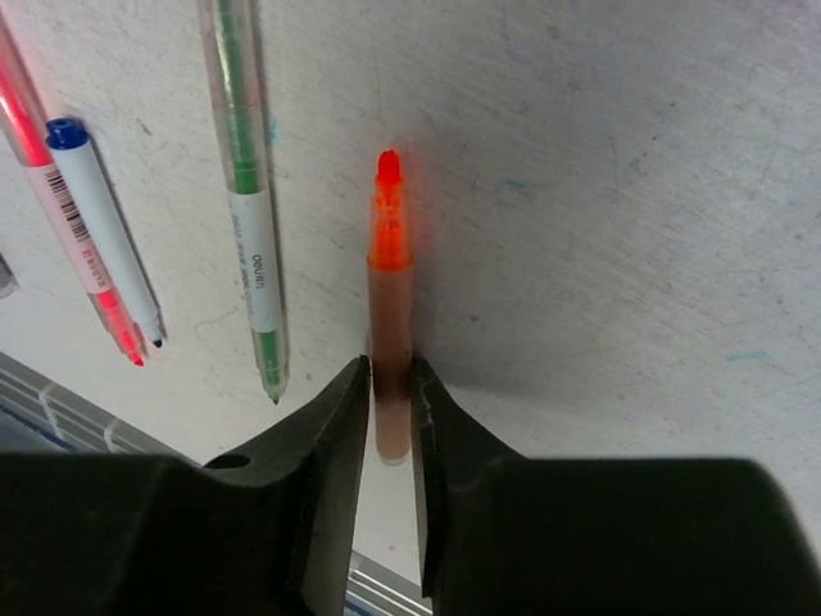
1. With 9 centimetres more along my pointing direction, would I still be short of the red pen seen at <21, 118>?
no
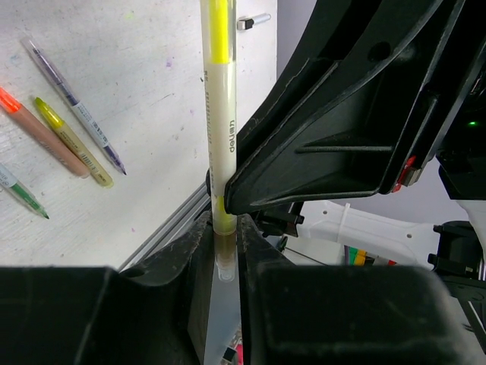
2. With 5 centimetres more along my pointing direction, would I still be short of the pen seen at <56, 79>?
yes
